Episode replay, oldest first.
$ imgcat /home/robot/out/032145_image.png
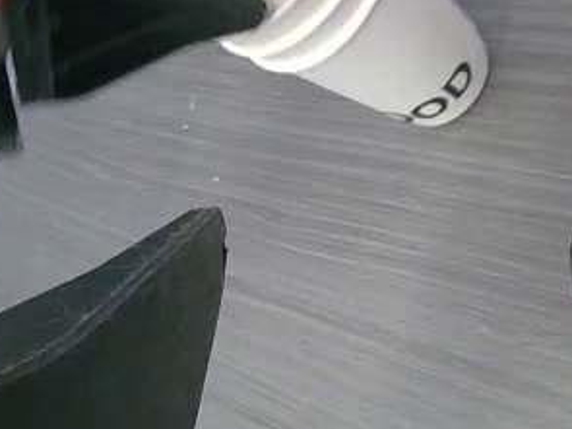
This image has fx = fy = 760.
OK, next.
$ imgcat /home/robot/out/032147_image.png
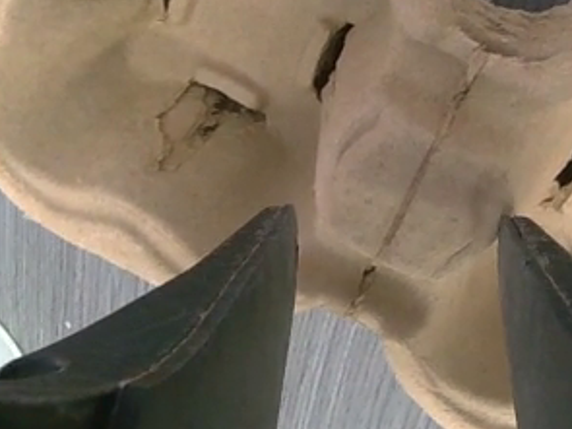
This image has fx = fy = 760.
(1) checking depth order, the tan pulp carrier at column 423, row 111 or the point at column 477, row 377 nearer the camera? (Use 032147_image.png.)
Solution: the tan pulp carrier at column 423, row 111
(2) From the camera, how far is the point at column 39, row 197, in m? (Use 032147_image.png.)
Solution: 0.186m
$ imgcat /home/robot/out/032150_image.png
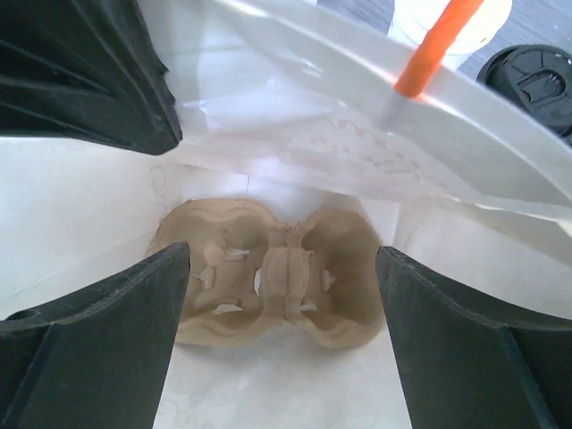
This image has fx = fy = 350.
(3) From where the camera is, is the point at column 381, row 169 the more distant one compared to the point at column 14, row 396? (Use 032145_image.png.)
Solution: yes
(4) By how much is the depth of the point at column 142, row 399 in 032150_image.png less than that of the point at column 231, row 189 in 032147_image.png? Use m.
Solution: 0.083m
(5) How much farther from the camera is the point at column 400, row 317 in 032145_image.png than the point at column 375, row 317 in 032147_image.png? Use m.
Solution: 0.224m
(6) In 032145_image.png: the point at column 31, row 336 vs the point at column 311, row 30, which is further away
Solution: the point at column 311, row 30
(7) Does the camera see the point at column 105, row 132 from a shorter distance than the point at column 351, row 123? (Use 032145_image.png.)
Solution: no
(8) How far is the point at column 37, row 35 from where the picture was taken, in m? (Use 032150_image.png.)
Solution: 0.063m
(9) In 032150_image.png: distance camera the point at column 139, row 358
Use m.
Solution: 0.102m
